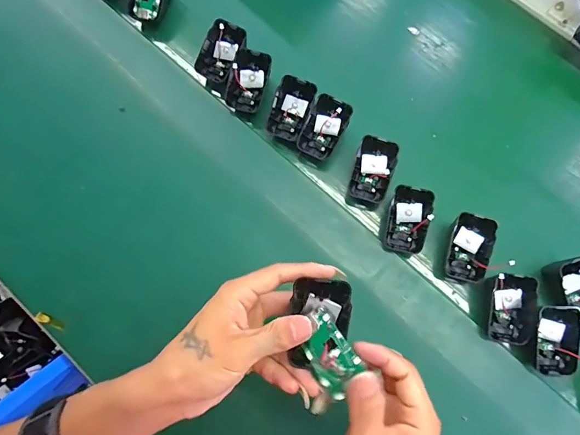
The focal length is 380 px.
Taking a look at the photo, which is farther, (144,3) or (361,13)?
(361,13)

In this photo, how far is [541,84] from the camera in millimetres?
498

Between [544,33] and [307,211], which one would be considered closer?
[307,211]

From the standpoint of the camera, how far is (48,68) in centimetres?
49.8

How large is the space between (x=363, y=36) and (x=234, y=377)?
1.683 feet

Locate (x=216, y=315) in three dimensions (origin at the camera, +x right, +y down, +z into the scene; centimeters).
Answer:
(-5.2, 7.1, 28.2)

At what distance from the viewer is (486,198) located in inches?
19.80

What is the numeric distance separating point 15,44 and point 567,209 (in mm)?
722

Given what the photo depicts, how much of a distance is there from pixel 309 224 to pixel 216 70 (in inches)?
8.71

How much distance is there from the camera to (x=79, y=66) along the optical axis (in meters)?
0.491

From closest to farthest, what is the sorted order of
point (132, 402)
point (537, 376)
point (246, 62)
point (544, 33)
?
point (132, 402) < point (537, 376) < point (246, 62) < point (544, 33)

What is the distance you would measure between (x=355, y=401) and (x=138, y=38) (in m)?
0.466

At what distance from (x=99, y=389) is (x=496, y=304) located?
0.359 meters

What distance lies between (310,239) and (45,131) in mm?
344

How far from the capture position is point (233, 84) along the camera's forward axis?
1.486 ft

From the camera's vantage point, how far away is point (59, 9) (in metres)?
0.496

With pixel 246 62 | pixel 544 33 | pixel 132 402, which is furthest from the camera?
pixel 544 33

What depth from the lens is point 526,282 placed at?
0.367 m

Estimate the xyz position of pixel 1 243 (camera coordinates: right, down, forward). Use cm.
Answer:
(-31.3, 2.9, 44.6)

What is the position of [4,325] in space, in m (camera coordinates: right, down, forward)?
(-0.413, 0.157, 0.593)

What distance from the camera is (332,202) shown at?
0.427 metres

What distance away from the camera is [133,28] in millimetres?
480
